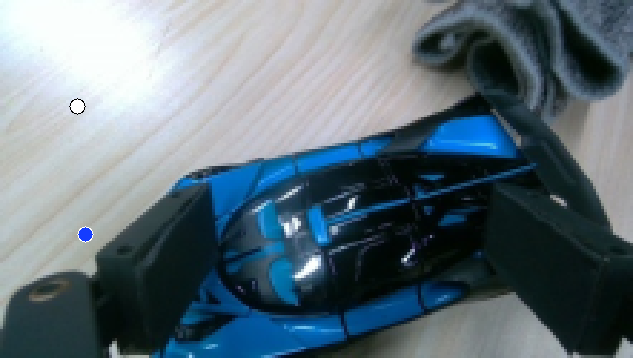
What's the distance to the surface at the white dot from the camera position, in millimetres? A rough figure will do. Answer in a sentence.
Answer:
Seen from the camera, the surface at the white dot lies at a depth of 149 millimetres.
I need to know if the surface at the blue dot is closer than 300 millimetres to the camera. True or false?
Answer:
True
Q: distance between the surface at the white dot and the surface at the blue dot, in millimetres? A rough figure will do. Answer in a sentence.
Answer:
The vector from the surface at the white dot to the surface at the blue dot has a length of 65 millimetres.
